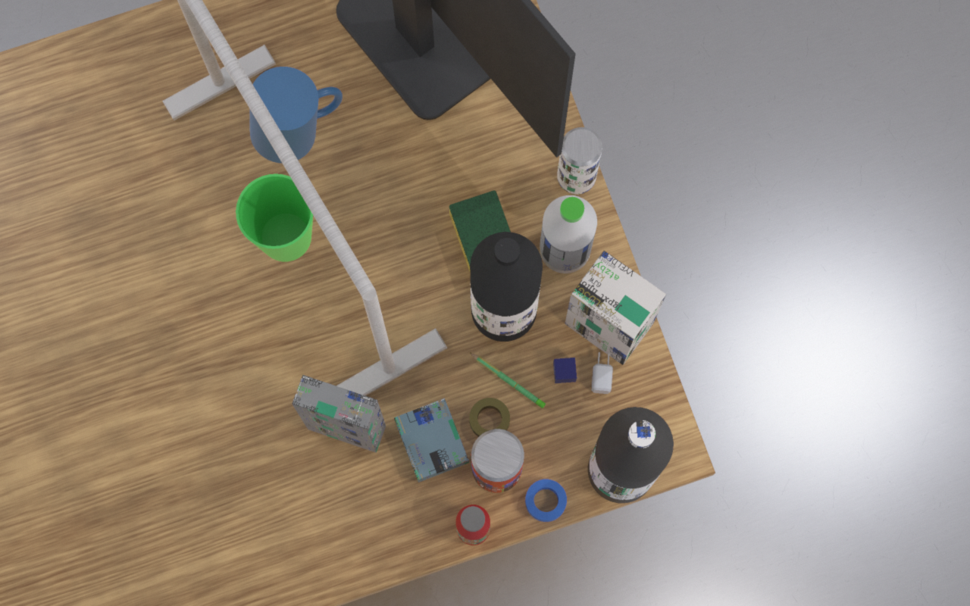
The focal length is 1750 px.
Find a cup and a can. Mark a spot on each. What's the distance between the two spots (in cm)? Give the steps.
Cup: pixel (275, 217), depth ≈ 211.8 cm
Can: pixel (579, 160), depth ≈ 225.1 cm
Offset across the image ≈ 38.3 cm
Depth offset = 225.1 - 211.8 = 13.3 cm
Total distance = √(offset across the image² + depth offset²) = √(38.3² + 13.3²) = 40.5 cm
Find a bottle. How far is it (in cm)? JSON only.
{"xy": [473, 524], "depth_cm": 215.7}
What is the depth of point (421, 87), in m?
2.405
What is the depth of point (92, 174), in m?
2.386
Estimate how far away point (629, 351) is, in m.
2.255
